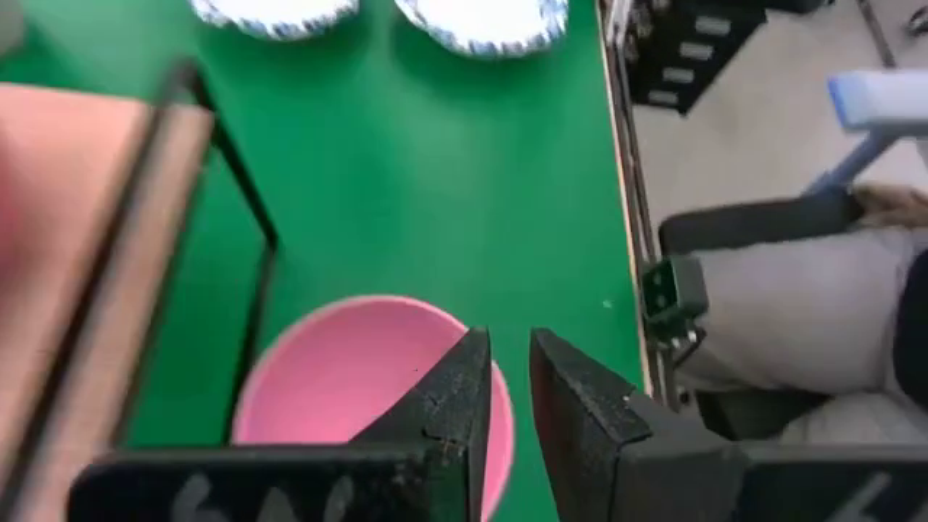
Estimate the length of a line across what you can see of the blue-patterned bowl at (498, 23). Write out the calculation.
Real span ≈ 14.3 cm
Opposite edges: (422, 29), (564, 29)
Apparent span = 564 − 422 = 142 px
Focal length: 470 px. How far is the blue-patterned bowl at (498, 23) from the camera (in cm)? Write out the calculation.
Distance = focal length × real span ÷ apparent span = 470 × 14.3 ÷ 142 = 47.3 cm
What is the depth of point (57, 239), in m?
0.196
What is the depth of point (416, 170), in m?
0.412
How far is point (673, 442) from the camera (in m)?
0.058
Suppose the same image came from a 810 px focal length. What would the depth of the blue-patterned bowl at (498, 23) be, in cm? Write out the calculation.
Distance = focal length × real span ÷ apparent span = 810 × 14.3 ÷ 142 = 81.6 cm
